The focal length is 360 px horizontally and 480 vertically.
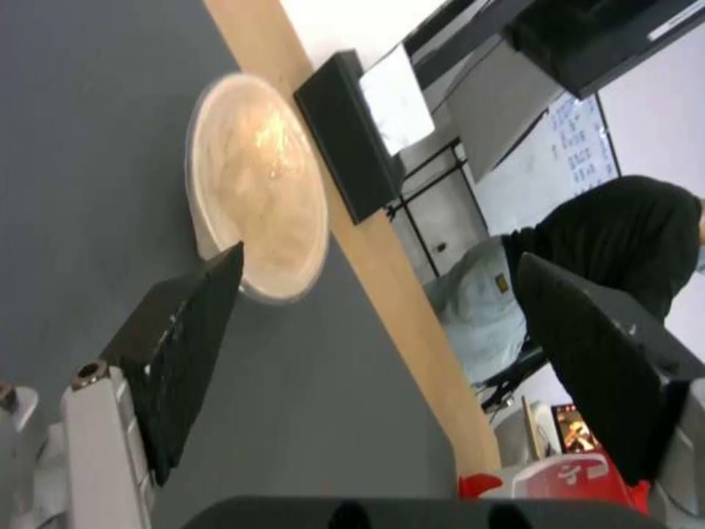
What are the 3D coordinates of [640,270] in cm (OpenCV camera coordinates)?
(88.1, 0.6, 107.3)

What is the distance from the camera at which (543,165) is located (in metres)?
2.533

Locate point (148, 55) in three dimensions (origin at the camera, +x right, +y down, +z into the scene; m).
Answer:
(-0.193, -0.152, 0.337)

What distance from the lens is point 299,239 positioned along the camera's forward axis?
362mm

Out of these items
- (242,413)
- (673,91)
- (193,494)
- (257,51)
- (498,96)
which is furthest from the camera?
(673,91)

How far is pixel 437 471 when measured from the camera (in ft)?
1.964

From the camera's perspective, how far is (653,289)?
3.437ft

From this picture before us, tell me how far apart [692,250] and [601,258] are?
22.9cm

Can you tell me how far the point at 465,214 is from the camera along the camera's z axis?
292.3 centimetres

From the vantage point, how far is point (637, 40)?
0.595 meters

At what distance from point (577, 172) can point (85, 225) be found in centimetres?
291.3

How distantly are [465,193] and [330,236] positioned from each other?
2543mm

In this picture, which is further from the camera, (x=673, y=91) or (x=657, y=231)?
(x=673, y=91)

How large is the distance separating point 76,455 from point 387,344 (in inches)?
21.32

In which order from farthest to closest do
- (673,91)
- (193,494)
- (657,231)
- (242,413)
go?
(673,91) → (657,231) → (242,413) → (193,494)

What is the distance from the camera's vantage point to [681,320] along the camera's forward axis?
2.821 meters

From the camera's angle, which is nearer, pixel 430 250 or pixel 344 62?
pixel 344 62

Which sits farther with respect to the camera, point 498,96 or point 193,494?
point 498,96

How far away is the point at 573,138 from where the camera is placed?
2435 mm

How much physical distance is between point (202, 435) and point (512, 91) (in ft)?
5.743

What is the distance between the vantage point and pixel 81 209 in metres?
0.241

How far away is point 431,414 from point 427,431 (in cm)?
5.1

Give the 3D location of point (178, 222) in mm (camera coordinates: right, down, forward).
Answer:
(-149, -29, 306)
